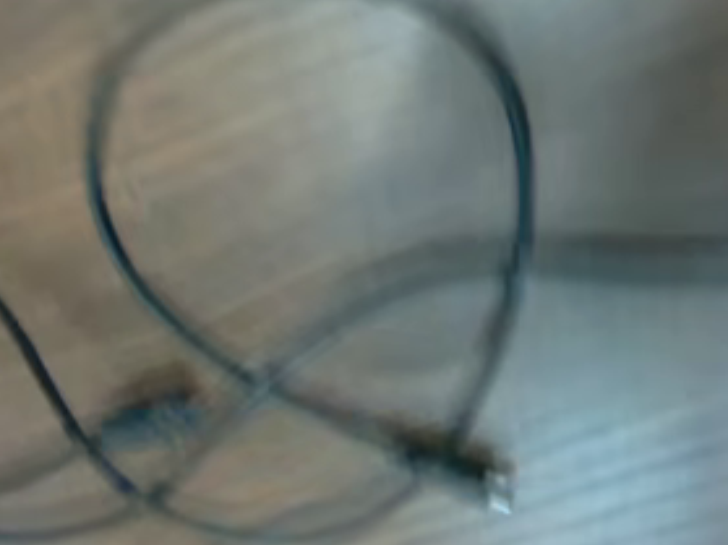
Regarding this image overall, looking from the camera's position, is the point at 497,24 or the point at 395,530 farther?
the point at 395,530

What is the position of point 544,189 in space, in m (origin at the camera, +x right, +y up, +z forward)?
(0.049, 0.023, 0.229)

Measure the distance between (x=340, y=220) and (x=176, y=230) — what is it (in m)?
0.055

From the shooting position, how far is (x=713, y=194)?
21.7 centimetres

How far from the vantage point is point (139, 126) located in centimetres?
25.3

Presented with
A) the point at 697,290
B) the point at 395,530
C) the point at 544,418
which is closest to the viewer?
the point at 697,290

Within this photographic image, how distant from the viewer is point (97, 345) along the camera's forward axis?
29.3 centimetres

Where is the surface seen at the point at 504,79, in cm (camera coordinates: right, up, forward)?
(3.7, 5.1, 21.9)

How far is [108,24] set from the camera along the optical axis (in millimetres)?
242

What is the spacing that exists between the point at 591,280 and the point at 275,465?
126 millimetres

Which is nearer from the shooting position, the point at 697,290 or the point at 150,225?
the point at 697,290

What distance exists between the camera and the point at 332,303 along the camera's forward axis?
0.856 feet

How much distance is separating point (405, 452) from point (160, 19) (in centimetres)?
15.3

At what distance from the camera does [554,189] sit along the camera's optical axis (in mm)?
228

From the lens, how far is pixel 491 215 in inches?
9.28

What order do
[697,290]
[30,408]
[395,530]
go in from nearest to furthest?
[697,290] → [395,530] → [30,408]

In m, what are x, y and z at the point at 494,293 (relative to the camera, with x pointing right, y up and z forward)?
(0.037, -0.006, 0.245)

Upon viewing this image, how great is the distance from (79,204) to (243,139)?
0.211 ft

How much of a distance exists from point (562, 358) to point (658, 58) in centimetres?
8.9

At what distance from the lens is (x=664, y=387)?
0.798 ft

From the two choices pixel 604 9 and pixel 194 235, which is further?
pixel 194 235

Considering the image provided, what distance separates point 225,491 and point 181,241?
9.5 centimetres

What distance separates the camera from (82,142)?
0.261 meters
